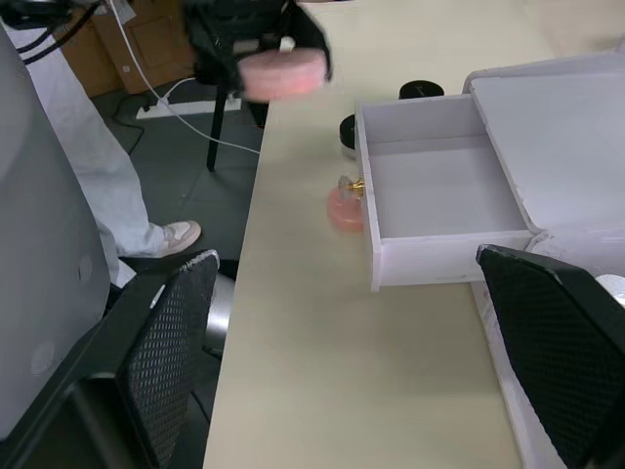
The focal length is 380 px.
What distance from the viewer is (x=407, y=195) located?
11.29 inches

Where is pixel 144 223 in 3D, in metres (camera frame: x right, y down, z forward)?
(-0.481, -0.022, 1.081)

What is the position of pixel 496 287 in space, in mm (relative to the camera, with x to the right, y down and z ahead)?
(47, 14, 96)

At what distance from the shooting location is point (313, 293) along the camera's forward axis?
32.5 centimetres

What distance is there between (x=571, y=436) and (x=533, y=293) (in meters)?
0.026

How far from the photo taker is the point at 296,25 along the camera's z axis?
0.256 metres

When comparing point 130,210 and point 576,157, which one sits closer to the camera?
point 576,157

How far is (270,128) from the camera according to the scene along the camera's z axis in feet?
1.523

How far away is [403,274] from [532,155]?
0.115m

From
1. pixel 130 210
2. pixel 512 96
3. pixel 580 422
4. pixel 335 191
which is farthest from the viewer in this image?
pixel 130 210

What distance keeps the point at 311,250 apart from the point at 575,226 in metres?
0.207

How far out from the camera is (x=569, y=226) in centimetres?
20.7

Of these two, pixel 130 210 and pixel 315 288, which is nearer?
pixel 315 288

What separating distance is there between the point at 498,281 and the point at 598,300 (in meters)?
0.029

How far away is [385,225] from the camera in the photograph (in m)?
0.273

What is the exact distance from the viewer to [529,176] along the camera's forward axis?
23.4 cm

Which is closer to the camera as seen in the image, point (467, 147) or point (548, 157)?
point (548, 157)

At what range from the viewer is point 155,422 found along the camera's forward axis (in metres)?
0.064

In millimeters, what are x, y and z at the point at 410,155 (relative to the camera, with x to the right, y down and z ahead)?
(81, -62, 314)

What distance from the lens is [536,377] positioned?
0.255 feet

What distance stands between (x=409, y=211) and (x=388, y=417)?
14.6 centimetres

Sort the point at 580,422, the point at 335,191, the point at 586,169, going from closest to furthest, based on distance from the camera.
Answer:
the point at 580,422
the point at 586,169
the point at 335,191

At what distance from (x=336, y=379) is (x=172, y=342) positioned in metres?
0.233
